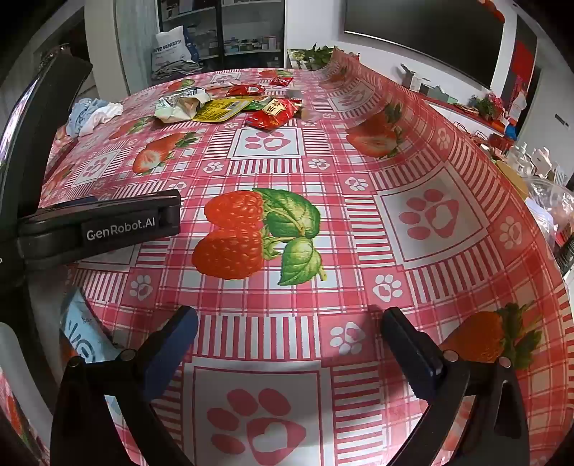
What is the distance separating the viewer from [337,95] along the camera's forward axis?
30.1 centimetres

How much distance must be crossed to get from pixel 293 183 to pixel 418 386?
0.161 metres

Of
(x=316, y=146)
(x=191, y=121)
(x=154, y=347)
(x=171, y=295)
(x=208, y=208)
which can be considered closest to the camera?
(x=154, y=347)

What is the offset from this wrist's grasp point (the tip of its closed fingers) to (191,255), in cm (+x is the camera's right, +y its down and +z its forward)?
(-6.5, -3.0, 0.5)

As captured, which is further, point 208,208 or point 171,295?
point 208,208

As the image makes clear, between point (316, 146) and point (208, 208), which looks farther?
point (316, 146)

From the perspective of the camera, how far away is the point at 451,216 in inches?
4.88

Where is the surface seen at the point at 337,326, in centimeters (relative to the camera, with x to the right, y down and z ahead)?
(2.6, 4.3, 11.1)

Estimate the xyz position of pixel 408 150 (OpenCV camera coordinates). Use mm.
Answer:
(110, -87, 170)

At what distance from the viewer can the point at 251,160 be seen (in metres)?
0.195

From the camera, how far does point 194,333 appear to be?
10.0 centimetres

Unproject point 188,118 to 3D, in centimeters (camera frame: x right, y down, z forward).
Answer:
(-14.5, -18.3, 25.7)

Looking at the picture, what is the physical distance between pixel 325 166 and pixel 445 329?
0.532 ft

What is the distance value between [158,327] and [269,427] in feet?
0.270

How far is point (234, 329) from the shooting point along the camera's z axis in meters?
0.109

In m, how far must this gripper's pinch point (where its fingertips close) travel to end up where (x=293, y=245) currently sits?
0.038

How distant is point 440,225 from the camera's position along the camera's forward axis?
12.9cm

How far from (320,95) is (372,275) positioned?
1.085 ft

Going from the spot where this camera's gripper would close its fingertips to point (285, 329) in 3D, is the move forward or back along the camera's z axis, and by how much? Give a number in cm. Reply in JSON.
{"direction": "back", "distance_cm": 1.9}

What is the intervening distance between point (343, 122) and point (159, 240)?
245 mm

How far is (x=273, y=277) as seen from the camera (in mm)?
127

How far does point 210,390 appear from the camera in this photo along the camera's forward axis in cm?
8.9

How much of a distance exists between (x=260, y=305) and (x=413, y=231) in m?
0.115

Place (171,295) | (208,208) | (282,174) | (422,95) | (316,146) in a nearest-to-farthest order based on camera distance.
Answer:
(171,295) < (208,208) < (282,174) < (316,146) < (422,95)

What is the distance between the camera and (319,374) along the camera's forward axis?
9.6cm

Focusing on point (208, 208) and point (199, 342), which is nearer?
point (199, 342)

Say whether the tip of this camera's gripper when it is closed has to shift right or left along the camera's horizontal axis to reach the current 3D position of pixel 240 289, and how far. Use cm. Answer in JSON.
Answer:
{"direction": "left", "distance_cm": 2.9}
